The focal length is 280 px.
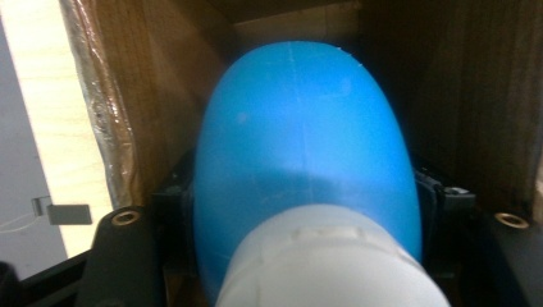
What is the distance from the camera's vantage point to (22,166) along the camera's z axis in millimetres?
288

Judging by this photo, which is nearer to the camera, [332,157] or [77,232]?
[332,157]

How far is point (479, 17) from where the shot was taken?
7.8cm

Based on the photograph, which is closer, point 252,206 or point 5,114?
point 252,206

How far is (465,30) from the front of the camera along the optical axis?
0.084 m

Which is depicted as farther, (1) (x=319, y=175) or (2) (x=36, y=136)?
(2) (x=36, y=136)

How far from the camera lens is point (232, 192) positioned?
0.067 m

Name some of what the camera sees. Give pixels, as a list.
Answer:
- white cap (327, 262)

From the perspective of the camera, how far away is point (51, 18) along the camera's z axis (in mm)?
238

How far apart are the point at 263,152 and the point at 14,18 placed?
1.012 ft

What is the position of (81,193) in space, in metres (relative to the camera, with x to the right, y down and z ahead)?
(-0.189, 0.040, 0.273)

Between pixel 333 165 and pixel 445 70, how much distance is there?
56mm

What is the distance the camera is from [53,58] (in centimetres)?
24.6

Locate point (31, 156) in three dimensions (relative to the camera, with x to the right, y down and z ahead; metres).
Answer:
(-0.247, 0.003, 0.283)

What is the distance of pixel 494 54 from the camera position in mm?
73

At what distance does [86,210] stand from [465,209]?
0.316 metres

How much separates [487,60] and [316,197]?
62 millimetres

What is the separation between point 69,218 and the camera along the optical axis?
28.0 centimetres
